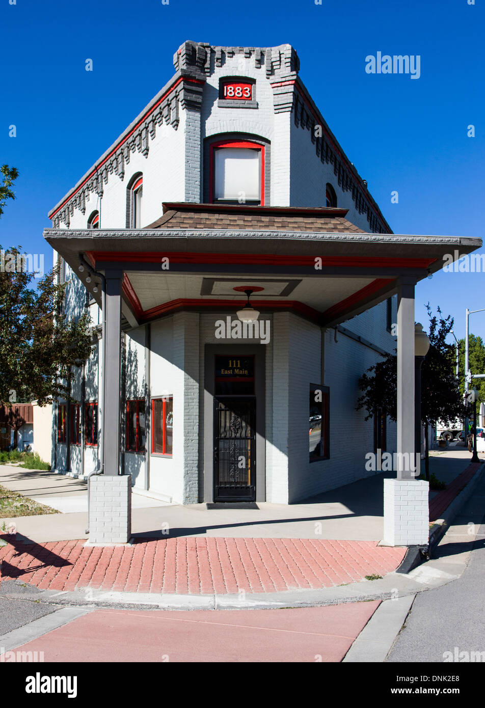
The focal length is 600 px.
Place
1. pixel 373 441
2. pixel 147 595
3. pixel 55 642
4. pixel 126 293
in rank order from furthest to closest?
pixel 373 441 > pixel 126 293 > pixel 147 595 > pixel 55 642

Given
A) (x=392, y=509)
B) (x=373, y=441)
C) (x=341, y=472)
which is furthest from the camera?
(x=373, y=441)

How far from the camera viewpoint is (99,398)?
16.1 meters

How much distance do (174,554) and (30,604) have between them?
2219 mm

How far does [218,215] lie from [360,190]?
9688mm

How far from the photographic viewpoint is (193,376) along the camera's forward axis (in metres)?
12.0

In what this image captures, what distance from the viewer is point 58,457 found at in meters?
19.8

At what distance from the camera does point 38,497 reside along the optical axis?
528 inches

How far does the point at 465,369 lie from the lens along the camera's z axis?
1499 inches

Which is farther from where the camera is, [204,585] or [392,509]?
[392,509]

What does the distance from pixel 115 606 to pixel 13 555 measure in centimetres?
239

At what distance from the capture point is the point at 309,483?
13.2m

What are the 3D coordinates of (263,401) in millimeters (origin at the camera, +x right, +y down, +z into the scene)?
(432, 962, 12188)

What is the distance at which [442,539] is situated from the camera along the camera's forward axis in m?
9.92

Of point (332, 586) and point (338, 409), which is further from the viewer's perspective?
point (338, 409)

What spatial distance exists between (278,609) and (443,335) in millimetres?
12132

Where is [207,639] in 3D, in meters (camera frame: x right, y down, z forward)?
(-0.30, 2.44, 5.11)

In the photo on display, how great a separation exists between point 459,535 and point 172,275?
259 inches

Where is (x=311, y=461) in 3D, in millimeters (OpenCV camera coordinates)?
(1543, 2426, 13438)

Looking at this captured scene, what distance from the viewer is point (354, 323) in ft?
58.6

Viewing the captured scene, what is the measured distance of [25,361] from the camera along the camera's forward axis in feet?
42.9

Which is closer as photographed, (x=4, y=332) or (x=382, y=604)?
(x=382, y=604)

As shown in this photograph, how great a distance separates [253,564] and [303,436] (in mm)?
5618
